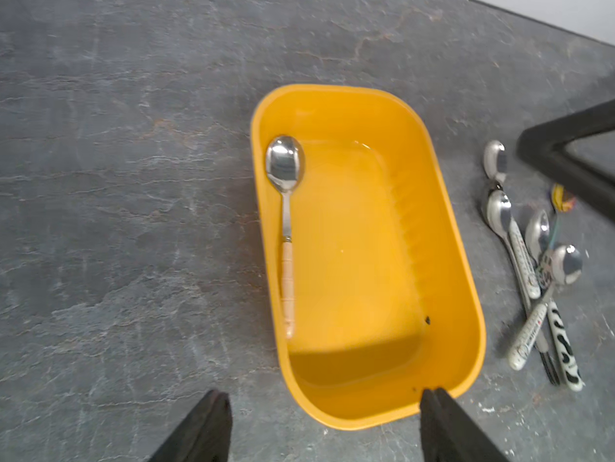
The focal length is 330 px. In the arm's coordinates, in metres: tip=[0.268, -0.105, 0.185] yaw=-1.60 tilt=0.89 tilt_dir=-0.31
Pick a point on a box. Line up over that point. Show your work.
Box: at (365, 251)
Where the gripper would land: (249, 373)
Gap right in the image ≈ 0.101 m
Gap up in the image ≈ 0.099 m
Image right, in the arm's axes = (cos(yaw), sin(yaw)) = (cos(-1.60), sin(-1.60)) = (-0.029, -1.000)
Image up, in the arm's axes = (-sin(yaw), cos(yaw)) = (1.000, -0.029)
Move = gap right × image right + gap up × image up = 0.101 × (-0.029, -1.000) + 0.099 × (1.000, -0.029) = (0.096, -0.104) m
Target = tip + move = (0.268, -0.105) + (0.096, -0.104) = (0.364, -0.209) m
Length of the move = √(0.096² + (-0.104)²) = 0.142 m
Already lined up (within 0.02 m)? 0.142 ≥ 0.02, so no
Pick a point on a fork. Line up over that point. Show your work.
Fork: at (533, 265)
Where the gripper would land: (249, 373)
Gap right in the image ≈ 0.319 m
Gap up in the image ≈ 0.103 m
Image right, in the arm's axes = (cos(yaw), sin(yaw)) = (cos(-1.60), sin(-1.60)) = (-0.029, -1.000)
Image up, in the arm's axes = (-sin(yaw), cos(yaw)) = (1.000, -0.029)
Move = gap right × image right + gap up × image up = 0.319 × (-0.029, -1.000) + 0.103 × (1.000, -0.029) = (0.094, -0.322) m
Target = tip + move = (0.268, -0.105) + (0.094, -0.322) = (0.362, -0.427) m
Length of the move = √(0.094² + (-0.322)²) = 0.335 m
Already lined up (within 0.02 m)? 0.335 ≥ 0.02, so no
